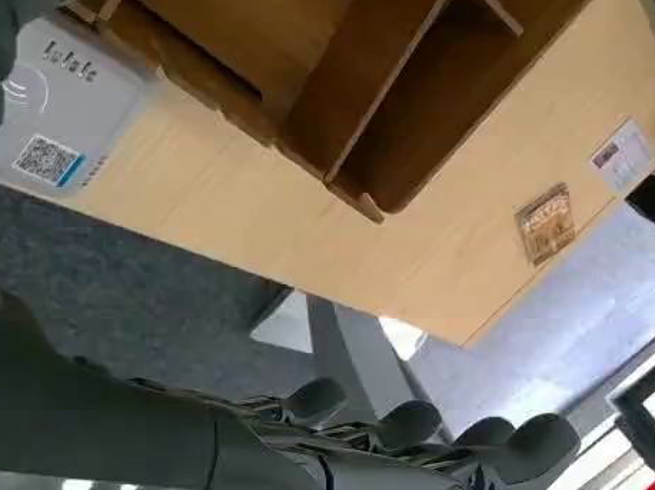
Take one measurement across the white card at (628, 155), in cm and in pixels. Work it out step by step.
True size ≈ 5.1 cm
Endpoints: (605, 179), (644, 140)
Apparent size = √((644 − 605)² + (179 − 140)²) = 55 px
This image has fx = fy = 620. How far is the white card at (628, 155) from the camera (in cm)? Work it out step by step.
Distance from the camera = focal length × true size / apparent size = 620 × 5.1 / 55 = 57.5 cm
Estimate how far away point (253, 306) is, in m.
1.604
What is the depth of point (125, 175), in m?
0.352
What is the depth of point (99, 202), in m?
0.356
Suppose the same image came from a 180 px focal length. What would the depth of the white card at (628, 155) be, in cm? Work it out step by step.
Distance from the camera = focal length × true size / apparent size = 180 × 5.1 / 55 = 16.7 cm
